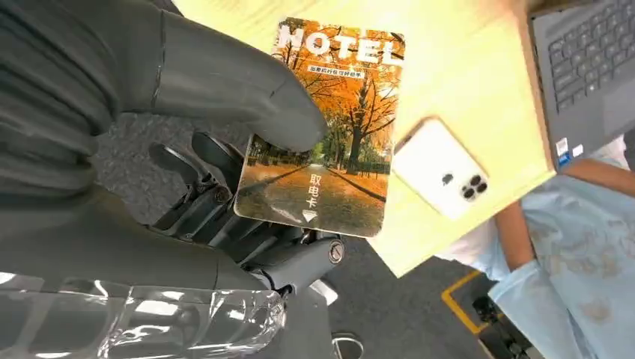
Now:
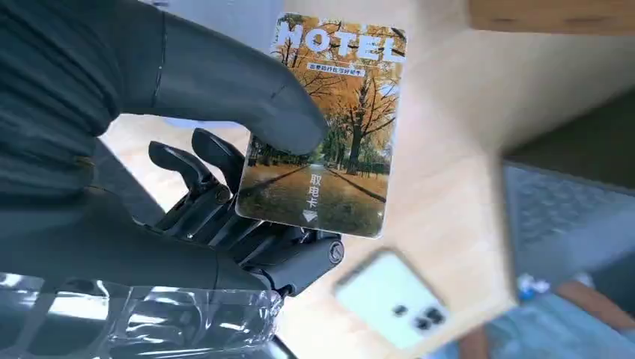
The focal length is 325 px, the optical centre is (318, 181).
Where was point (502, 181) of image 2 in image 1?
[533, 42]
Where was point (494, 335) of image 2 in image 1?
[536, 228]
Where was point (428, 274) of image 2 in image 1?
[470, 144]
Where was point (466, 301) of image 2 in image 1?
[506, 172]
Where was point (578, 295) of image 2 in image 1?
[620, 182]
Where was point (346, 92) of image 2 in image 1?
moved
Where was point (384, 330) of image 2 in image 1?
[434, 200]
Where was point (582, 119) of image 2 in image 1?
out of view
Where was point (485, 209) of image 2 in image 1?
[518, 74]
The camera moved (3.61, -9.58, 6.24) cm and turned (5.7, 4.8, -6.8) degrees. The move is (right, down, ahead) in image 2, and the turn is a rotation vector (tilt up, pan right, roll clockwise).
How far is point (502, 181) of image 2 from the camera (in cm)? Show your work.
In image 1: (533, 42)
Lens distortion: small
Corrected for the turn = (533, 42) rotated by (-5.7, -4.8, 6.8) degrees = (502, 107)
Parallax in y = 107 - 181 = -74 px
Pixels from centre = 107 - 181 = -74 px
Depth = (focal length * move down - pixels from centre * move ahead) / parallax = (325 * (-9.58) - (-74) * 6.24) / (-74) = (-3113.5 - (-461.76)) / (-74) = -2651.74 / (-74) = 35.8 cm
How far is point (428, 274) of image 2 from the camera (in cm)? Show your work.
In image 1: (470, 144)
Lens distortion: small
Corrected for the turn = (470, 144) rotated by (-5.7, -4.8, 6.8) degrees = (439, 193)
Parallax in y = 193 - 274 = -81 px
Pixels from centre = 193 - 181 = 12 px
Depth = (focal length * move down - pixels from centre * move ahead) / parallax = (325 * (-9.58) - 12 * 6.24) / (-81) = (-3113.5 - 74.88) / (-81) = -3188.38 / (-81) = 39.4 cm
